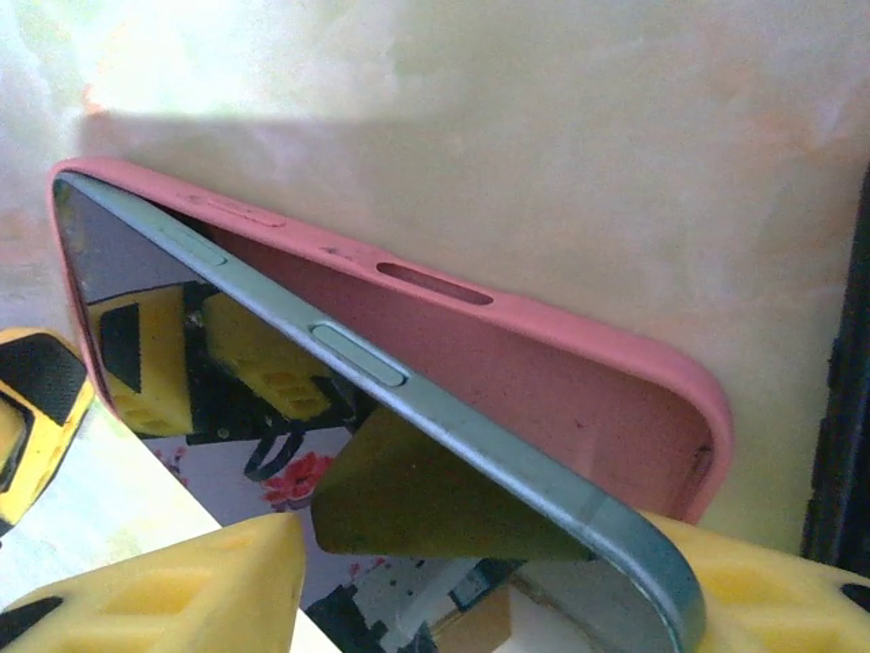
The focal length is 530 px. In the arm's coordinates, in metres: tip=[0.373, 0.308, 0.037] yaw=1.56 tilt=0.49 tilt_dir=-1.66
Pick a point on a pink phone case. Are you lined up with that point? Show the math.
Pink phone case: pixel (544, 367)
Where the gripper would land: (494, 468)
Gap right in the image ≈ 0.012 m
Gap up in the image ≈ 0.028 m
Image right, in the arm's axes = (cos(yaw), sin(yaw)) = (cos(1.56), sin(1.56)) = (0.011, 1.000)
Image up, in the arm's axes = (-sin(yaw), cos(yaw)) = (-1.000, 0.011)
Move = gap right × image right + gap up × image up = 0.012 × (0.011, 1.000) + 0.028 × (-1.000, 0.011) = (-0.028, 0.012) m
New position = tip + move = (0.373, 0.308) + (-0.028, 0.012) = (0.345, 0.320) m
Distance to move = √((-0.028)² + 0.012²) = 0.030 m
Lined up (within 0.02 m)? 0.030 ≥ 0.02, so no
